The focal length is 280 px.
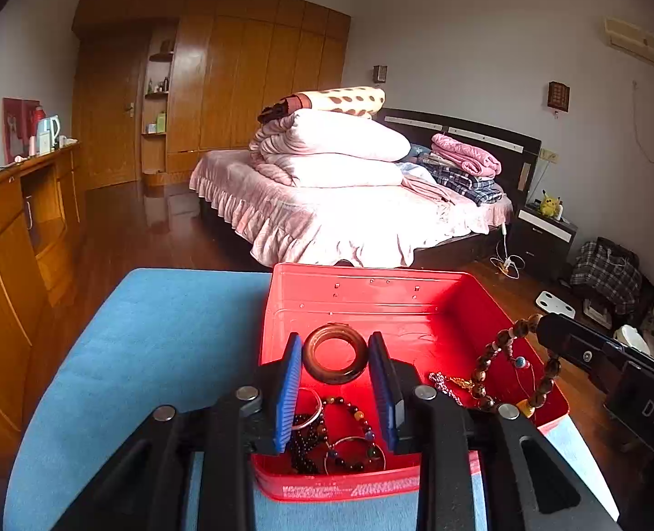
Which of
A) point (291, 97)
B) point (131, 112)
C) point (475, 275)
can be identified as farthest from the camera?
point (131, 112)

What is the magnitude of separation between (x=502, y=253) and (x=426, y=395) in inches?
86.73

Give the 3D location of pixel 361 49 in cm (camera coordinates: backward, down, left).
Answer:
(-293.3, -290.7, -44.1)

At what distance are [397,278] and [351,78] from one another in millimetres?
3861

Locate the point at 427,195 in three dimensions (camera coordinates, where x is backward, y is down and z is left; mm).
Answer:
(-1335, -360, -508)

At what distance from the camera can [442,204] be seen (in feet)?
4.246

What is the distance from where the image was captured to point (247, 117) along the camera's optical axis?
2.972m

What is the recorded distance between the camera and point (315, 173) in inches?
41.93

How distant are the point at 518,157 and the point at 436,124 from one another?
36.55 inches

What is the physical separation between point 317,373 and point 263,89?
11.899ft

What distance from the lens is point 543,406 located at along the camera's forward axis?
17.4cm

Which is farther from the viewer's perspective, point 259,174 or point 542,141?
point 542,141

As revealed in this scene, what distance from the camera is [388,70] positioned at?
2.723m

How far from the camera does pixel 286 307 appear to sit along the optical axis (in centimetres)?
33.3

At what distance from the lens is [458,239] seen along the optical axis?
145.7 cm

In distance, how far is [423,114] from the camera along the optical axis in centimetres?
252.3

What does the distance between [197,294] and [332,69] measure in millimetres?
3991

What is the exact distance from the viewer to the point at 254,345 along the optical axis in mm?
283

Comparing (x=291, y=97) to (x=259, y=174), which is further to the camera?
(x=259, y=174)

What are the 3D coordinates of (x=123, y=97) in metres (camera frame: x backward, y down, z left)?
(-2.290, -2.055, 2.513)

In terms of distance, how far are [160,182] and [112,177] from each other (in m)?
0.841

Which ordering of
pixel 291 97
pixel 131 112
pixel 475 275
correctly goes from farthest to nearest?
pixel 131 112 > pixel 475 275 > pixel 291 97

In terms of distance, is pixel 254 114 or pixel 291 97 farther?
pixel 254 114
